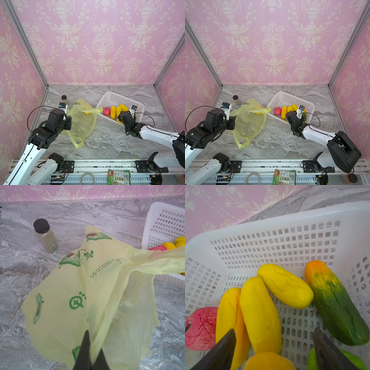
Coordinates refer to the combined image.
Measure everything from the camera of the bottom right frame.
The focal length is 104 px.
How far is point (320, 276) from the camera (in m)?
0.155
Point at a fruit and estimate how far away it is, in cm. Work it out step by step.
Location: (261, 313)
Opposite edges: (244, 321), (277, 312)
Size in the image = sqrt((277 - 244)^2 + (321 - 312)^2) = 34 px
Physical size ≈ 5.0 cm
Distance from the camera = focal length * physical size / size in the image = 104 * 5.0 / 34 = 15.3 cm
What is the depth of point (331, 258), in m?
0.196
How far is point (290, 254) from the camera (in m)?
0.212
